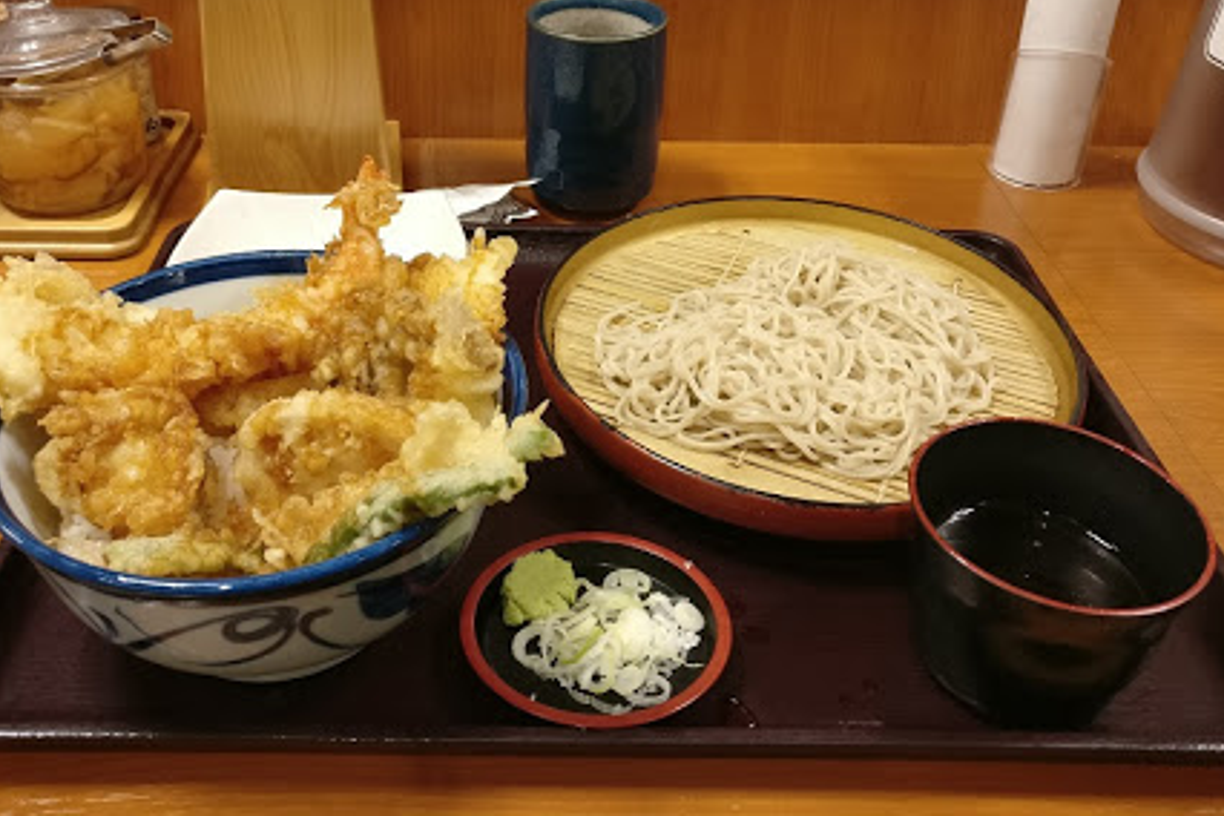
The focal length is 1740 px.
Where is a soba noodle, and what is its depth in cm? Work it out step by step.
Position in the image: (800, 363)
Opposite edges: (599, 366), (989, 360)
Size in pixels = √((989 − 599)² + (366 − 360)²) = 390 px
Real size ≈ 14.4 cm
Depth = focal length × real size / size in pixels = 1740 × 14.4 / 390 = 64.2 cm
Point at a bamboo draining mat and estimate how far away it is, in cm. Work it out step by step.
Position in the image: (774, 231)
Opposite edges: (555, 288), (1073, 351)
Size in pixels = √((1073 − 555)² + (351 − 288)²) = 522 px
Real size ≈ 20.8 cm
Depth = focal length × real size / size in pixels = 1740 × 20.8 / 522 = 69.3 cm
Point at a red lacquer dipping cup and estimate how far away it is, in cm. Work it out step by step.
Position in the image: (1047, 567)
Opposite edges: (1047, 423), (1047, 725)
Size in pixels = 725 − 423 = 302 px
Real size ≈ 9.0 cm
Depth = focal length × real size / size in pixels = 1740 × 9.0 / 302 = 51.9 cm
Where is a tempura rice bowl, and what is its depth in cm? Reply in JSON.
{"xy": [225, 604], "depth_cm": 46.0}
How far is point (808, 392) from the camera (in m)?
0.616
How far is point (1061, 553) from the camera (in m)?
0.528
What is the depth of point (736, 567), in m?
0.563
